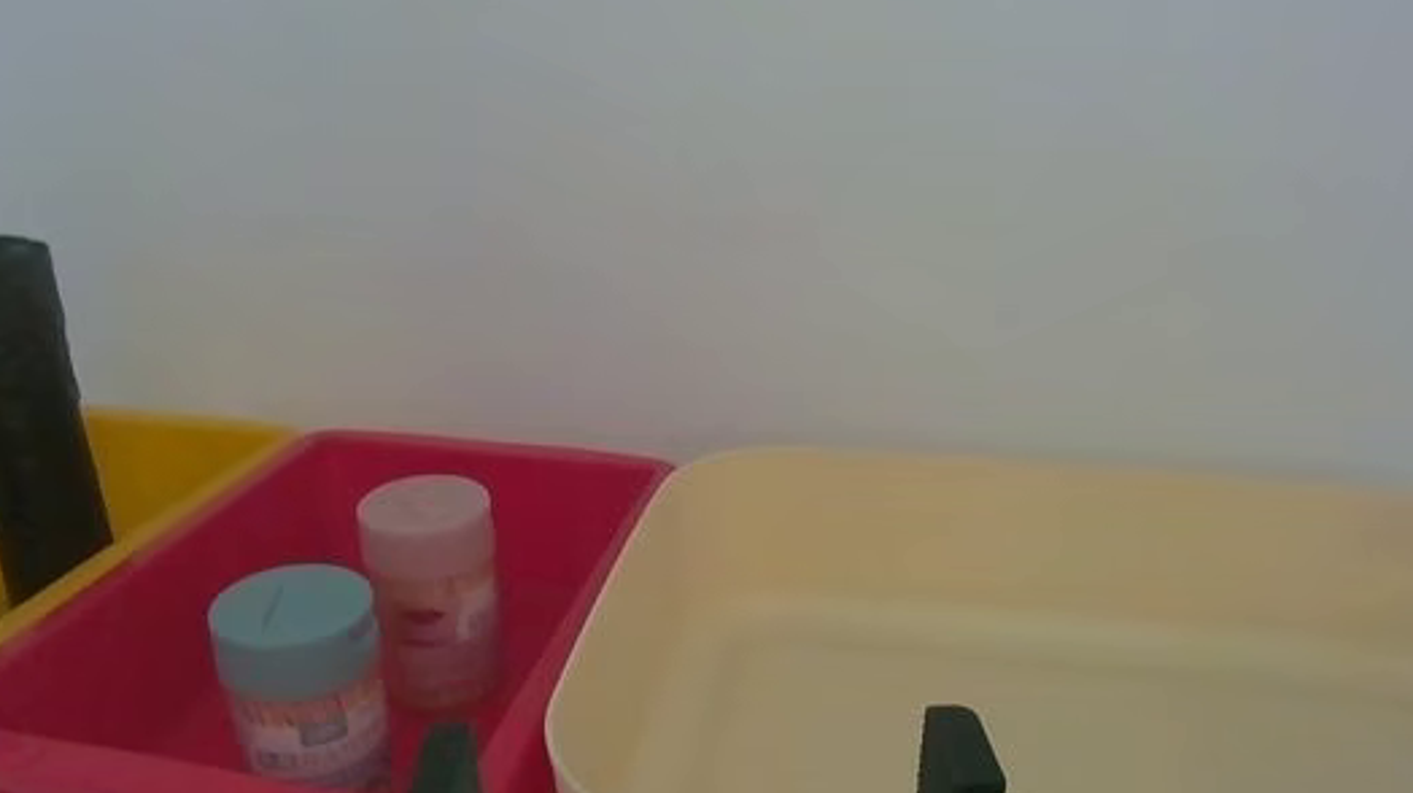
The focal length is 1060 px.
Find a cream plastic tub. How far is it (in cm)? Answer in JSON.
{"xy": [1257, 670], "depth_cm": 42.8}
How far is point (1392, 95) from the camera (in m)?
0.395
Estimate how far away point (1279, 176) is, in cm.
41.8
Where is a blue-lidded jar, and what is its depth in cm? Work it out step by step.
Location: (292, 629)
Edge pixels: (228, 687), (378, 672)
Apparent size = √((378 - 228)² + (687 - 672)²) = 151 px
True size ≈ 4.3 cm
Depth = focal length × true size / apparent size = 1060 × 4.3 / 151 = 30.2 cm
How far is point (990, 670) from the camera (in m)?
0.431
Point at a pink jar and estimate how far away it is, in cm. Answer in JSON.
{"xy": [424, 521], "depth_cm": 37.5}
